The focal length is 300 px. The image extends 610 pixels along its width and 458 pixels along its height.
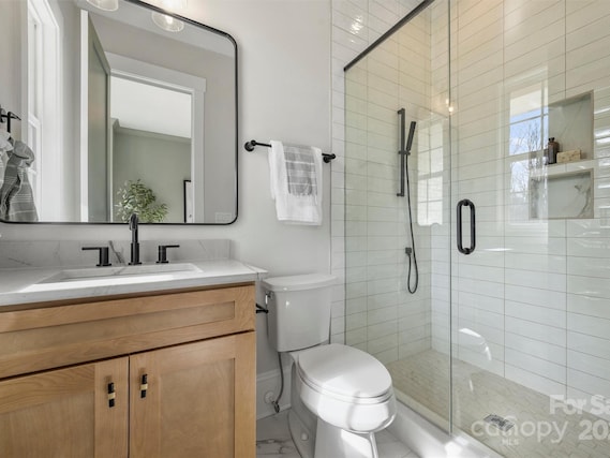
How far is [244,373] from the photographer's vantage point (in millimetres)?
1028

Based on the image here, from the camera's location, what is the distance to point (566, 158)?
1.50 meters

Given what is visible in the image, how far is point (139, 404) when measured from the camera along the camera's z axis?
884 mm

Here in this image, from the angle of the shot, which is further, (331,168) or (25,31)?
(331,168)

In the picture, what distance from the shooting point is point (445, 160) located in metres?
1.70

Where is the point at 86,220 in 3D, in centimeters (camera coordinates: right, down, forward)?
(-91, -4, 128)

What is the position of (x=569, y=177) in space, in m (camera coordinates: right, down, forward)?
(1.39, -0.27, 1.49)

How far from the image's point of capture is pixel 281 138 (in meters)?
1.70

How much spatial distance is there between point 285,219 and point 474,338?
1.25 m

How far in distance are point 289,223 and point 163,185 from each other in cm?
66

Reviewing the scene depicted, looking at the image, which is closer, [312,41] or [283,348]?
[283,348]

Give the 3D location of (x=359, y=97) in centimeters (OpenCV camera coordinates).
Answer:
(36, -85, 190)

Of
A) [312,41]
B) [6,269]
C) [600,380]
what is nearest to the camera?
[6,269]

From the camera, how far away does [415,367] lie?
1824 millimetres

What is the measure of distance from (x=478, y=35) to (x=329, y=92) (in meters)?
0.97

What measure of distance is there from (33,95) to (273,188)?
1020 mm

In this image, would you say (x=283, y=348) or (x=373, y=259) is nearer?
(x=283, y=348)

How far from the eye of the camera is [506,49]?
5.55ft

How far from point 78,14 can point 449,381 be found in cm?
244

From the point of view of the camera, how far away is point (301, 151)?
63.9 inches

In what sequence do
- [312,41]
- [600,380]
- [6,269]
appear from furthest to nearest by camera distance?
[312,41] > [600,380] > [6,269]

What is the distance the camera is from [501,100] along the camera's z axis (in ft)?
5.63

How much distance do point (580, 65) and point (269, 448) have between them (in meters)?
2.43
